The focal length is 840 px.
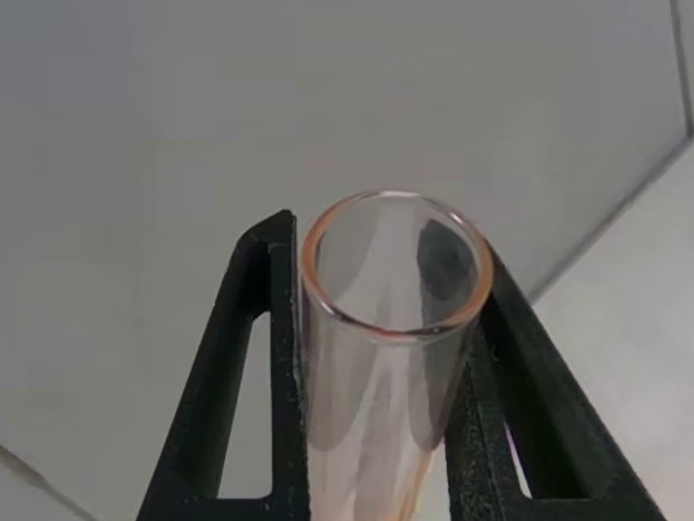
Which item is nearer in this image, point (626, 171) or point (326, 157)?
point (326, 157)

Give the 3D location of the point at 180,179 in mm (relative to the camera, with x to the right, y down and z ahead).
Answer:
(-63, -30, 311)

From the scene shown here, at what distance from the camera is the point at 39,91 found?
265 mm

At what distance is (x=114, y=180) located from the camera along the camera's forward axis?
29.4 cm

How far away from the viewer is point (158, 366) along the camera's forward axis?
0.341 metres

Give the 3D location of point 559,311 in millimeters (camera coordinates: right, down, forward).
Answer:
(118, 29, 478)

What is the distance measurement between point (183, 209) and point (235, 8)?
7.7 centimetres

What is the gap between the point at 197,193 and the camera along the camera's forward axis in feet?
1.044

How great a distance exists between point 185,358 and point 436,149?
0.148 meters

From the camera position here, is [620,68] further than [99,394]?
Yes

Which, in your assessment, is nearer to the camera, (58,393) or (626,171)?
(58,393)

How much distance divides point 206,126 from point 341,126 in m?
0.064

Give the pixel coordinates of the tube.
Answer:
(382, 380)

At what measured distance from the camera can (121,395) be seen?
0.336 m

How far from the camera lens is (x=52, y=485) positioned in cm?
33.3

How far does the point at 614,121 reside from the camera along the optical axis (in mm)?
466

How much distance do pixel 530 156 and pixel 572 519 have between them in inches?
14.58

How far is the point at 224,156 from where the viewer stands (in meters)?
0.318
